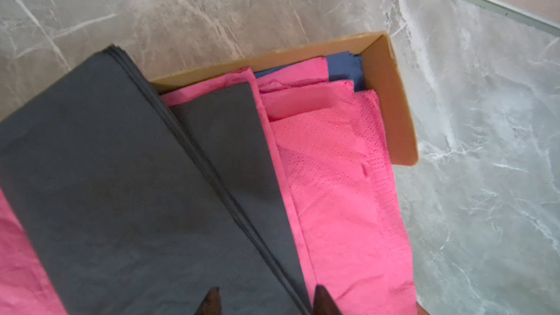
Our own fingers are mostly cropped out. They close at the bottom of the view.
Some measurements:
How far ahead, along the approach direction, is the cardboard box near x=372, y=45 from the gripper fingers? Tell me briefly.
About 7.2 centimetres.
Gripper needs to face the cardboard box near x=372, y=45. What's the shift across and up/down? Tell me briefly.
Translate 5.0 centimetres to the right and 7.6 centimetres up.
